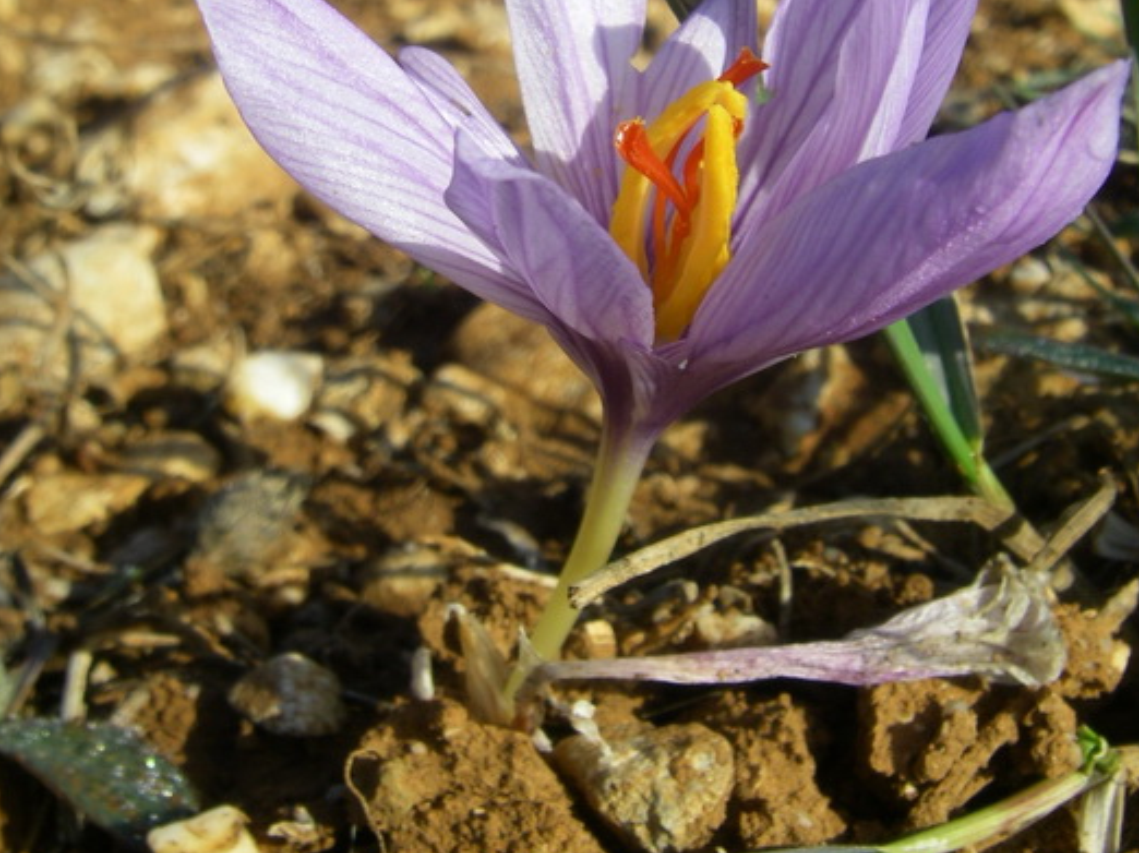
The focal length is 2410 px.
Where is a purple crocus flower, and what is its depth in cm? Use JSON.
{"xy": [697, 134], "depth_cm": 15.9}
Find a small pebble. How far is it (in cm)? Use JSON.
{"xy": [653, 784], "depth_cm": 16.0}
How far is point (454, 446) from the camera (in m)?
0.205
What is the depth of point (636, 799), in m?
0.160
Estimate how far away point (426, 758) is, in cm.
16.3
